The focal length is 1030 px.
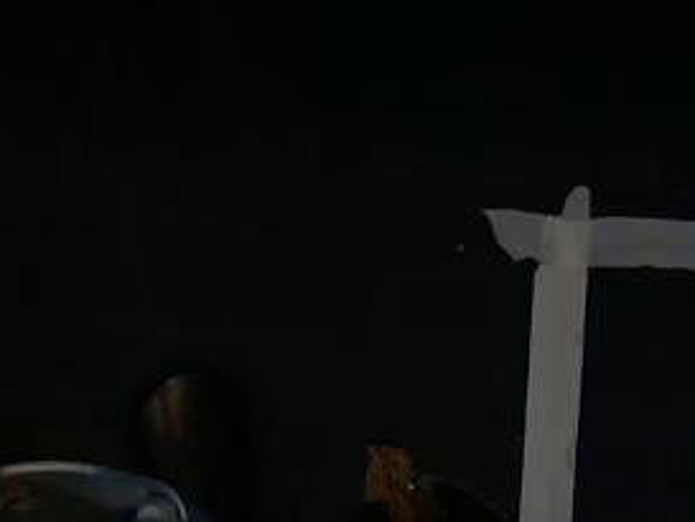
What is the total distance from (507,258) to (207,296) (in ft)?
0.63

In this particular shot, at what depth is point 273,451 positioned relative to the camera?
0.64m

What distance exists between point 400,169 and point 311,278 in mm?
88

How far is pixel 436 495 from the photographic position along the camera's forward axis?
9.3 centimetres

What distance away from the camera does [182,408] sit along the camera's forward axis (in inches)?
24.80

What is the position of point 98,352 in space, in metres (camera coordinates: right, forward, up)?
(-0.156, 0.634, -0.057)

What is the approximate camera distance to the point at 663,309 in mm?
662

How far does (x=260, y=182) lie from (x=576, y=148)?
0.20 m

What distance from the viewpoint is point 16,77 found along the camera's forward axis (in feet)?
2.10

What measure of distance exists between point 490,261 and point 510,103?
0.327 ft

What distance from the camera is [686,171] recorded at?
0.67 metres

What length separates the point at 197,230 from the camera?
0.64 m

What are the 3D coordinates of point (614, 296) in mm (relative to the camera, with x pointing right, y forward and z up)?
(169, 660, -23)

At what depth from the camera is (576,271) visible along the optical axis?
660 mm

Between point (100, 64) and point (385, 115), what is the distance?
179 millimetres

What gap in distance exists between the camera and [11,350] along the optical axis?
0.63 metres

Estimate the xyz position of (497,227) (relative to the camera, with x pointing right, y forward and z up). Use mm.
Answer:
(94, 658, 20)

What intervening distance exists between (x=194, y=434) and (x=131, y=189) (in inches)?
6.17
